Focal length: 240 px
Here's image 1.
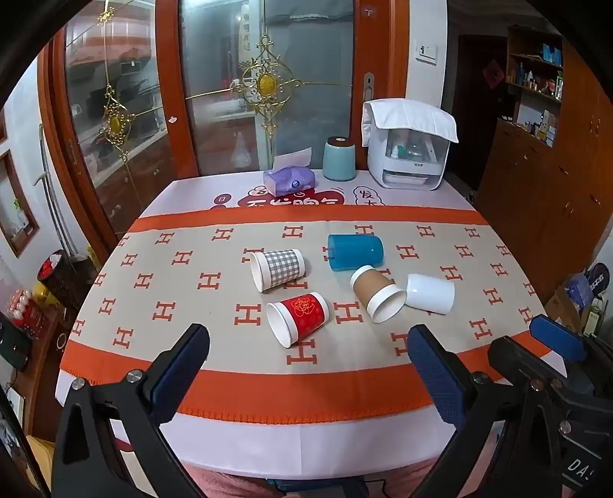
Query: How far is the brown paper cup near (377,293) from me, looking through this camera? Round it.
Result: ~35 centimeters
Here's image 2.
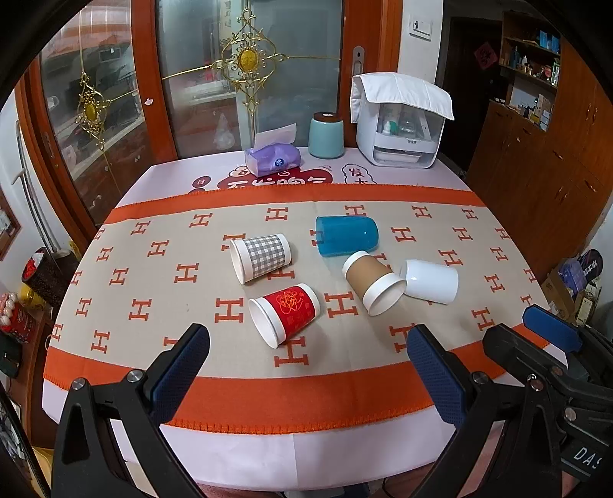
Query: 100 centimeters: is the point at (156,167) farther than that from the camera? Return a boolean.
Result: false
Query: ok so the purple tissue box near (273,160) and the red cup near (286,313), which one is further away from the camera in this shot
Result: the purple tissue box
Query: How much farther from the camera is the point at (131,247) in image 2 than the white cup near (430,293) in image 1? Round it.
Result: 7 centimeters
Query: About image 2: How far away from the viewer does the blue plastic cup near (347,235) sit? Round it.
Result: ~39 centimeters
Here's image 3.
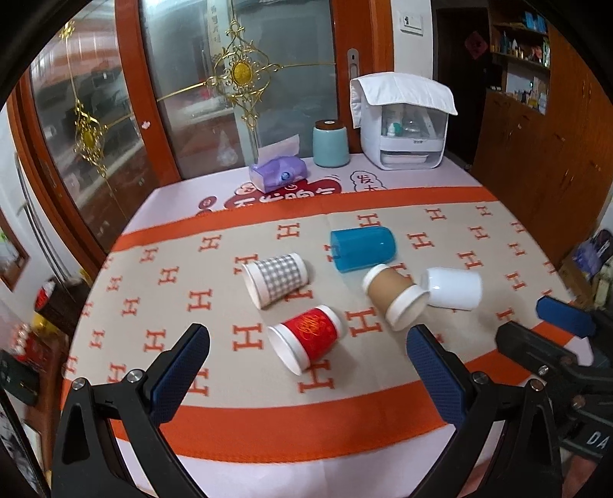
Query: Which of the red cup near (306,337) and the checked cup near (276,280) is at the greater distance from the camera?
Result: the checked cup
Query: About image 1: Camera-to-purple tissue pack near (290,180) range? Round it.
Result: ~66 centimeters
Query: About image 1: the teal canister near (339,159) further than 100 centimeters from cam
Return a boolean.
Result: false
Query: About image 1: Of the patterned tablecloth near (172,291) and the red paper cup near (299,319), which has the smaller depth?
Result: the red paper cup
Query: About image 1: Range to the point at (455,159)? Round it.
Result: ~264 centimeters
